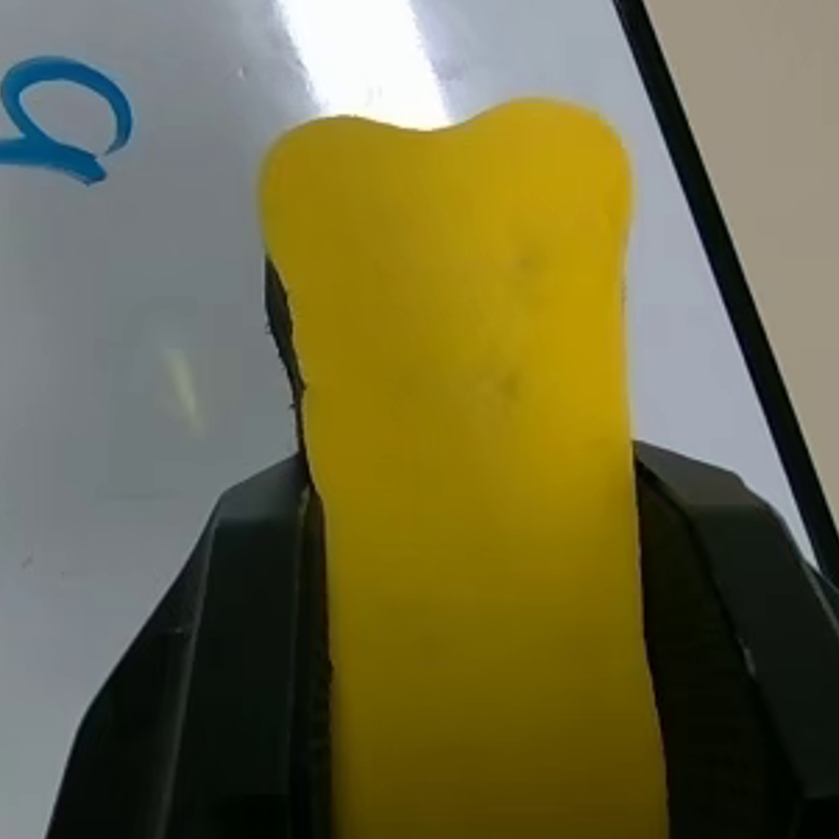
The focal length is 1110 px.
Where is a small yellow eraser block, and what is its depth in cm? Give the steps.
Position in the image: (447, 260)
Endpoints: (324, 524), (633, 502)
Size in the image = √((633 − 324)² + (524 − 502)²) = 310 px
Actual size ≈ 2.3 cm
Distance from the camera = focal length × actual size ÷ size in the image = 1110 × 2.3 ÷ 310 = 8.2 cm
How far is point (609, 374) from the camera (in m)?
0.08
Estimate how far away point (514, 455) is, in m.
0.08
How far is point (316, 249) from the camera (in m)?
0.09
